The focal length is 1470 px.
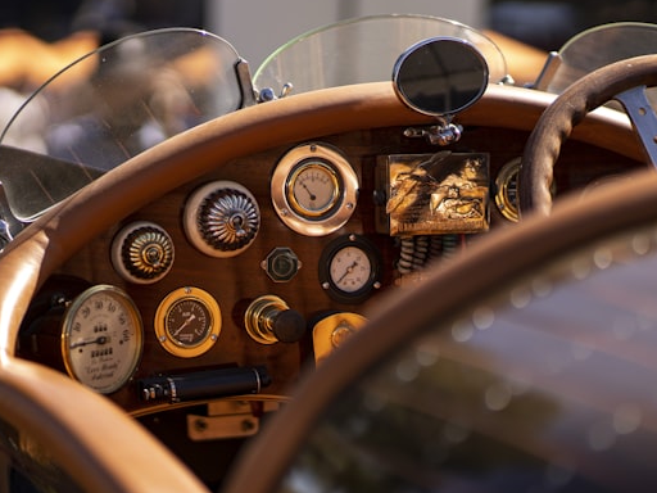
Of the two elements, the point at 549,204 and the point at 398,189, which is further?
the point at 398,189

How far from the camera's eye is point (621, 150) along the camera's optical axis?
9.47 ft

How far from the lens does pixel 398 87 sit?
2.60 m

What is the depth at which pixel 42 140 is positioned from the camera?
9.44 ft

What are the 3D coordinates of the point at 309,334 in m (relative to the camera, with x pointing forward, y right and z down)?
(2.92, -0.04, 0.17)

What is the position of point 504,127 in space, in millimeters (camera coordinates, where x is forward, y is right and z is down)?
(2897, 347, -234)

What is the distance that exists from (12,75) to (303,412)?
18.8 meters

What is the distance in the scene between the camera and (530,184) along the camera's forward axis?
89.8 inches

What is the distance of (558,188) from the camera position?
2910 mm

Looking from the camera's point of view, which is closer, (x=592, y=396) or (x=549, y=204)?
(x=592, y=396)

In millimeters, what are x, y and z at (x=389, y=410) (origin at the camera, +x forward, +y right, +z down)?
(1206, 50, 134)

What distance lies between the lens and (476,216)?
2.91 metres

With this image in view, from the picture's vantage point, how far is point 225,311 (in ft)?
9.35

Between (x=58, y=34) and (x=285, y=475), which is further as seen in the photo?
(x=58, y=34)

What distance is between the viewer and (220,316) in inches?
111

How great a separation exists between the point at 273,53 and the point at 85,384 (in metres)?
0.90

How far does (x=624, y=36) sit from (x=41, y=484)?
1769 millimetres

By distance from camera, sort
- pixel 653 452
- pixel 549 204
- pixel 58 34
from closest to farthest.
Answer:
pixel 653 452 → pixel 549 204 → pixel 58 34

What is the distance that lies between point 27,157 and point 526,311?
174cm

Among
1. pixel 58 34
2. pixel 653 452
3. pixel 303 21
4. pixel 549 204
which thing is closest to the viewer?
pixel 653 452

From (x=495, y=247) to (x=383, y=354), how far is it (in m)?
0.13

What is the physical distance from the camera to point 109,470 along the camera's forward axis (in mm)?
1581

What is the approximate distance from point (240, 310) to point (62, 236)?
1.75 feet
